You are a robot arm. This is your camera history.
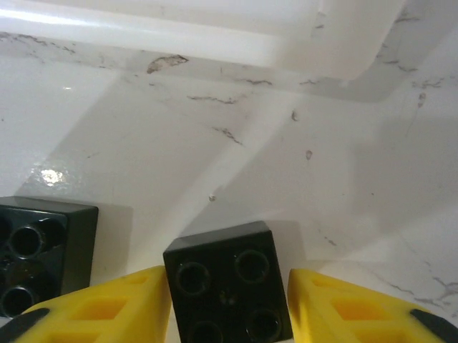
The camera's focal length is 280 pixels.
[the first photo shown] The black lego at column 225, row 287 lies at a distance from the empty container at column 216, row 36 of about 66 mm.
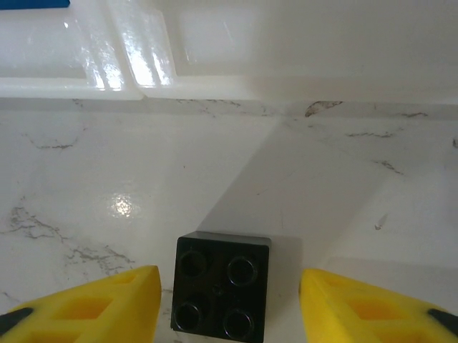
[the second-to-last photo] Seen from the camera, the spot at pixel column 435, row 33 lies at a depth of 100 mm.
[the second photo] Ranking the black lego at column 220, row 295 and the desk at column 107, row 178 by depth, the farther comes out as the desk.
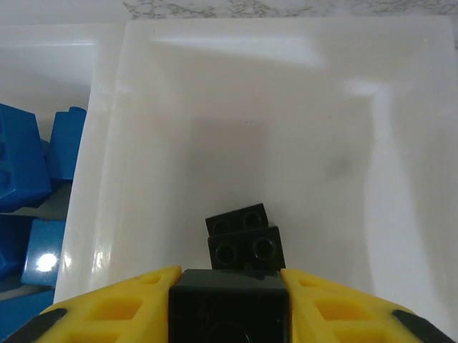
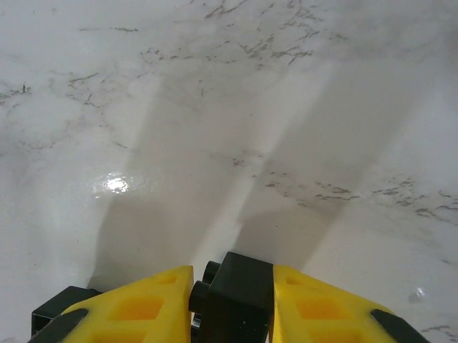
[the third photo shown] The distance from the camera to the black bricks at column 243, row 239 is 129 mm.
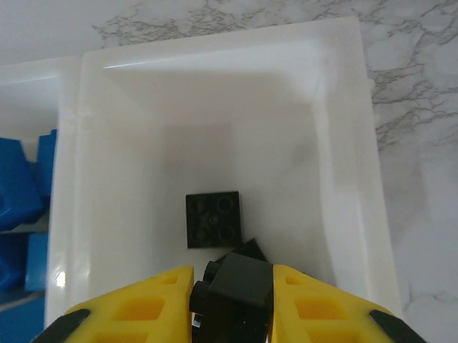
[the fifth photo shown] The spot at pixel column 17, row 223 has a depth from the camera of 166 mm.
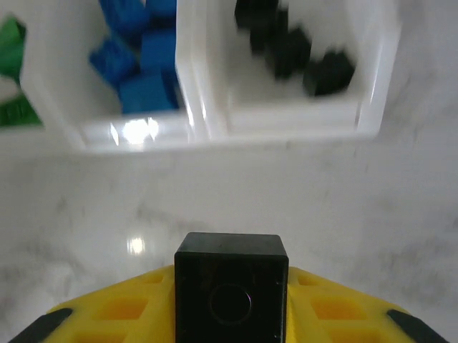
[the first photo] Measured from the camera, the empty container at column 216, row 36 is 68 mm away.
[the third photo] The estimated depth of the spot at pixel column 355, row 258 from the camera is 156 mm.
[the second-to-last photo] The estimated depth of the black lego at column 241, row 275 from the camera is 85 mm.
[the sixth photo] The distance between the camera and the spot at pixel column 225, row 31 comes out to 261 mm.
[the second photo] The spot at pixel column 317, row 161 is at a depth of 109 mm.
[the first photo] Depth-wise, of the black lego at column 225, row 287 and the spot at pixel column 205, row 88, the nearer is the black lego at column 225, row 287.
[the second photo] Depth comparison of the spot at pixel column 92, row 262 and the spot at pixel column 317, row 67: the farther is the spot at pixel column 92, row 262.
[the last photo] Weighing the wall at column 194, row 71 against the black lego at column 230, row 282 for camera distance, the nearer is the black lego.
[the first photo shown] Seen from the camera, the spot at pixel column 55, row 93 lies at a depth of 98 mm.
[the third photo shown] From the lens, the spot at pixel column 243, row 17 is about 197 mm away.
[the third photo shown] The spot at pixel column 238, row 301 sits 74 mm from the camera.
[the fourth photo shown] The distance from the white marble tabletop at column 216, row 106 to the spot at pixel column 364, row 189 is 62 mm.
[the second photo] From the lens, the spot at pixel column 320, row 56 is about 75 mm away.
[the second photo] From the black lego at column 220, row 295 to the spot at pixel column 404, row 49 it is 87 mm.
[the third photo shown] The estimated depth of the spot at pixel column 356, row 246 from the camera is 158 mm.
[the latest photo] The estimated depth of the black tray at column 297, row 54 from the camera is 215 mm.
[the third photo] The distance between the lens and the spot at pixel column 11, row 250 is 141 mm.
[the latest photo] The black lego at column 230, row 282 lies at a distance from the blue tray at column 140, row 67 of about 219 mm.
